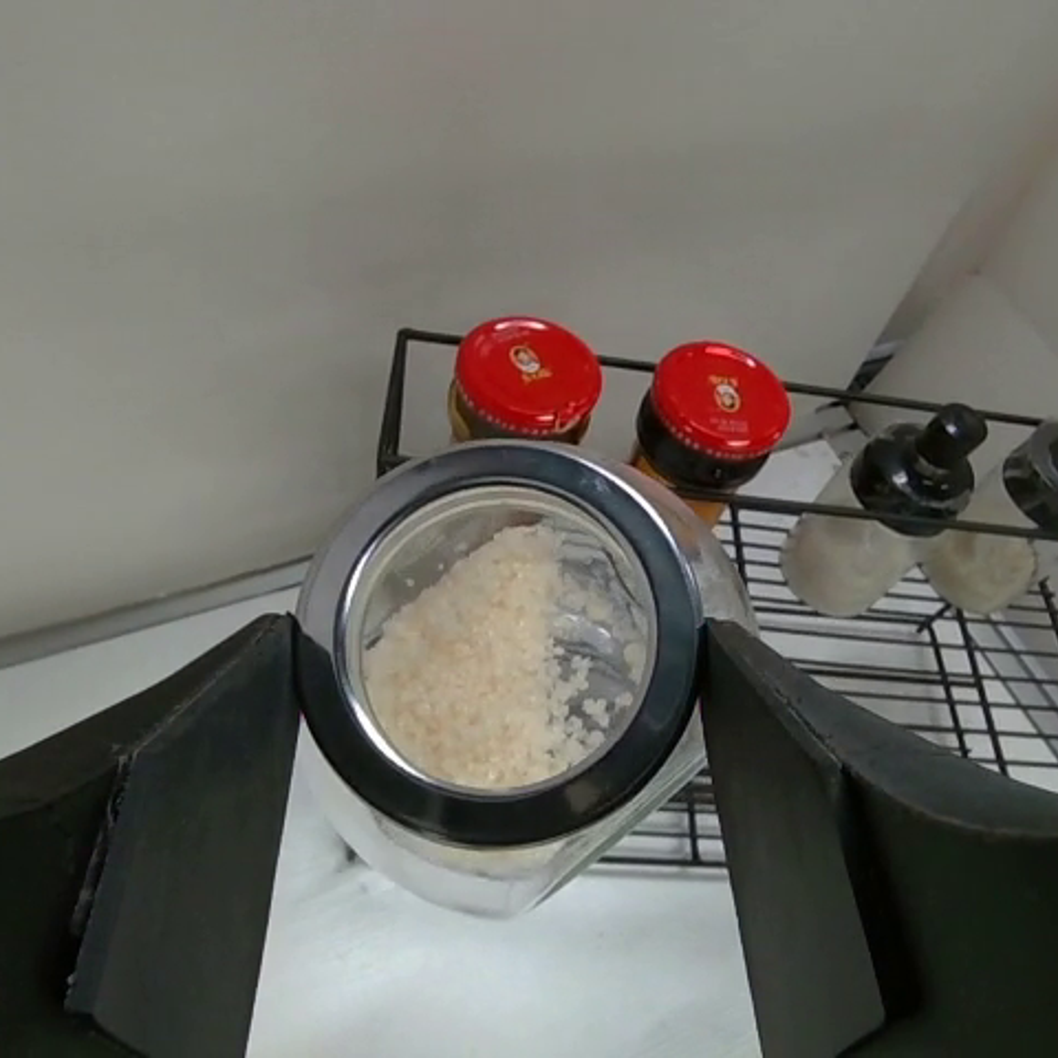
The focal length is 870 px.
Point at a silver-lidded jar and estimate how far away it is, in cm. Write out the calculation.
Pixel: (503, 611)
Endpoints: (352, 509), (652, 810)
Size in pixels = √((652 - 352)² + (810 - 509)²) = 425 px
Physical size ≈ 7.3 cm
Depth = focal length × physical size / size in pixels = 870 × 7.3 / 425 = 14.9 cm
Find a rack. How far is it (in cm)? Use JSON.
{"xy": [992, 688], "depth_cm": 67.9}
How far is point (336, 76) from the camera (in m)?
0.363
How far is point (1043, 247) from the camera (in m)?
0.667
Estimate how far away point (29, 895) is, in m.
0.068
